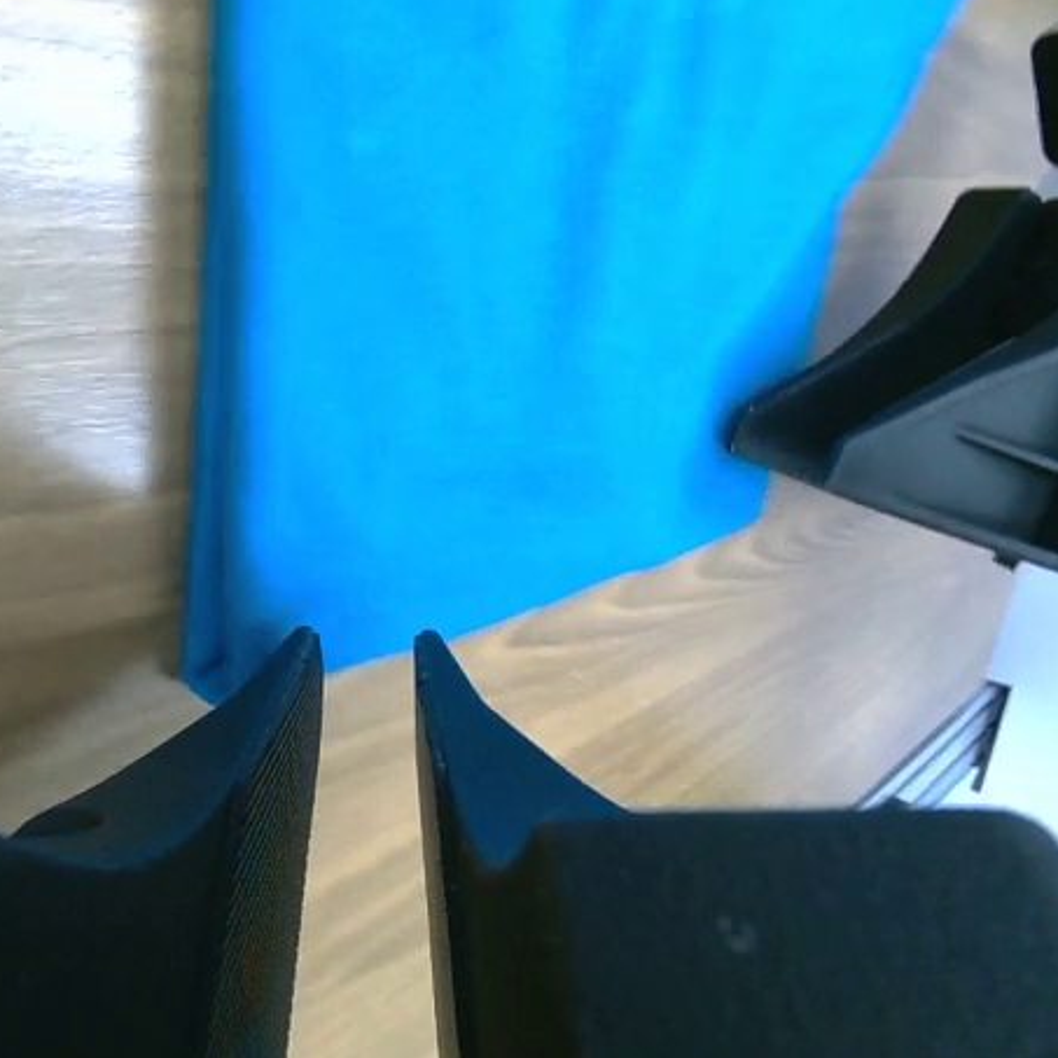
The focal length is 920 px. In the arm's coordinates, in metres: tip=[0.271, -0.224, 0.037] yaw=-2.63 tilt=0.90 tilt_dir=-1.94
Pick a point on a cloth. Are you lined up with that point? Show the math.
Cloth: at (521, 197)
Going straight down, the gripper lands at: (297, 617)
Gap right in the picture ≈ 0.054 m
Gap up in the picture ≈ 0.069 m
Picture right, in the arm's axes = (cos(yaw), sin(yaw)) = (cos(-2.63), sin(-2.63)) = (-0.872, -0.490)
Picture up, in the arm's axes = (-sin(yaw), cos(yaw)) = (0.490, -0.872)
Move = gap right × picture right + gap up × picture up = 0.054 × (-0.872, -0.490) + 0.069 × (0.490, -0.872) = (-0.013, -0.087) m
New position = tip + move = (0.271, -0.224) + (-0.013, -0.087) = (0.258, -0.311) m
Length of the move = √((-0.013)² + (-0.087)²) = 0.088 m
Lined up (within 0.02 m)? 0.088 ≥ 0.02, so no
